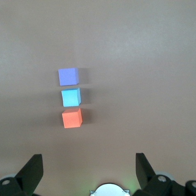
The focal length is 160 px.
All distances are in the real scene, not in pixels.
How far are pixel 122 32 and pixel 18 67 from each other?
42.9 centimetres

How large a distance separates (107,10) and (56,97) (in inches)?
15.09

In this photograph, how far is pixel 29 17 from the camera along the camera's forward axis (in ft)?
1.939

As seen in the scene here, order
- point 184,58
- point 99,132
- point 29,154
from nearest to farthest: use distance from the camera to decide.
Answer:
point 184,58, point 99,132, point 29,154

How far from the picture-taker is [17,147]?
71.9 centimetres

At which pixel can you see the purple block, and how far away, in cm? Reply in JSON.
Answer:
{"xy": [68, 76], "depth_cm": 57.5}

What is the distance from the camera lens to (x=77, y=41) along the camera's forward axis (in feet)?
1.963

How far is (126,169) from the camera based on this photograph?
0.707m

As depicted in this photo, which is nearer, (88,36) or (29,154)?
(88,36)

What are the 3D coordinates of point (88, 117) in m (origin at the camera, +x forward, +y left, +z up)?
(0.665, 0.042, -0.083)

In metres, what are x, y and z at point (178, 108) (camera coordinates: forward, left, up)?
(0.629, -0.323, -0.042)

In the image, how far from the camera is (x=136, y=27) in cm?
57.3

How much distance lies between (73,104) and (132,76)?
0.824 feet

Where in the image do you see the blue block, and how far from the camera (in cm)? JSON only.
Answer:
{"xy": [70, 97], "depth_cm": 59.5}

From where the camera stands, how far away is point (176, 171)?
69.3 centimetres

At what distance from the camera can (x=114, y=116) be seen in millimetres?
655

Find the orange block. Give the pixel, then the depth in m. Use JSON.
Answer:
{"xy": [71, 117], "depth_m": 0.609}

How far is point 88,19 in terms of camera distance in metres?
0.579

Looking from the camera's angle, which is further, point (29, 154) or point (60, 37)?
point (29, 154)

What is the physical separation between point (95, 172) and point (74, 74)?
460 mm
